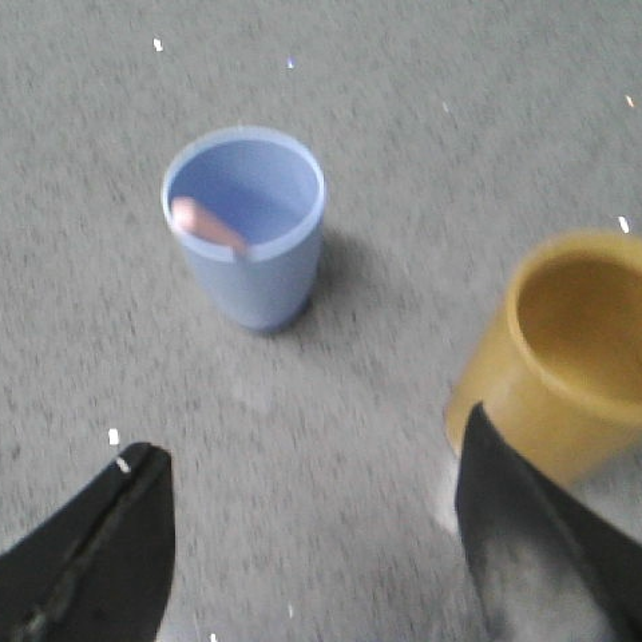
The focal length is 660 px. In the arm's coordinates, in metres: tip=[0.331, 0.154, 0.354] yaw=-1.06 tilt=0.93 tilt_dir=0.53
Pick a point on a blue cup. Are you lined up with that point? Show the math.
Blue cup: at (256, 177)
Going straight down, the gripper lands at: (329, 639)
Offset right in the picture: about -0.030 m
Offset up in the picture: about 0.214 m
Picture right, in the arm's axes = (cos(yaw), sin(yaw)) = (cos(-1.06), sin(-1.06)) = (0.489, -0.872)
Picture up, in the arm's axes = (-sin(yaw), cos(yaw)) = (0.872, 0.489)
Move = offset right * picture right + offset up * picture up = -0.030 * (0.489, -0.872) + 0.214 * (0.872, 0.489) = (0.172, 0.131) m
New position = tip + move = (0.331, 0.154) + (0.172, 0.131) = (0.503, 0.285) m
Length of the move = sqrt(0.172^2 + 0.131^2) = 0.216 m
Lined up (within 0.02 m)? 0.216 >= 0.02, so no
